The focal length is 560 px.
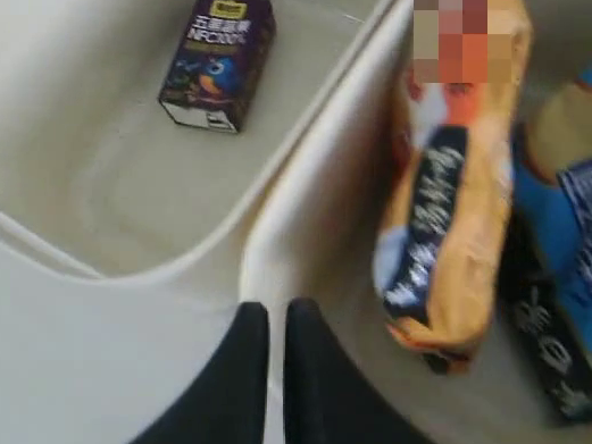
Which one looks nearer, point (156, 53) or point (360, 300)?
point (360, 300)

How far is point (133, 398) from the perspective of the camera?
1.080 ft

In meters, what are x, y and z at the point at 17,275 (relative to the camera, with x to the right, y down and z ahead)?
(-0.180, 0.034, 0.362)

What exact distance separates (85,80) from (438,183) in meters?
0.230

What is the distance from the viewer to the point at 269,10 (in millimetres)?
372

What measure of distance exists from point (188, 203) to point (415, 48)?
192 mm

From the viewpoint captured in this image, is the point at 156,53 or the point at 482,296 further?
the point at 156,53

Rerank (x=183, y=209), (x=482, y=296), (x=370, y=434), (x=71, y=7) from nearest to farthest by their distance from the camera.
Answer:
(x=370, y=434), (x=482, y=296), (x=71, y=7), (x=183, y=209)

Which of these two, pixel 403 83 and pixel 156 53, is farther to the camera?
pixel 156 53

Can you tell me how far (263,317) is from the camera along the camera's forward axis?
0.351 ft

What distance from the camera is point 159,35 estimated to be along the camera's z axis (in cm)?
36.1

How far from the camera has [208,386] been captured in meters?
0.083

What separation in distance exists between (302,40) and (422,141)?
0.699 ft

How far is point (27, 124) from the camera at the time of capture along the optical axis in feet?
0.989

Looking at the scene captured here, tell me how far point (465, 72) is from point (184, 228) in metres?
0.210

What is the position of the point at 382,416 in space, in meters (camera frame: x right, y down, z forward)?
(0.011, 0.026, 0.077)

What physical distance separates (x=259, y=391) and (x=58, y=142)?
29.1 cm

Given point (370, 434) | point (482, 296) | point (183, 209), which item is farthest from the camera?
point (183, 209)

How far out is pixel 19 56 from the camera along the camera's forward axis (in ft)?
0.927

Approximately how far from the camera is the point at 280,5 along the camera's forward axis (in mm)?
392

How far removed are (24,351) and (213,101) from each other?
0.632ft

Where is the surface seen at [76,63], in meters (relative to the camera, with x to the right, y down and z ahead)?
(-0.125, -0.091, 0.314)

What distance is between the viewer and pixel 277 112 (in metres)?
0.366
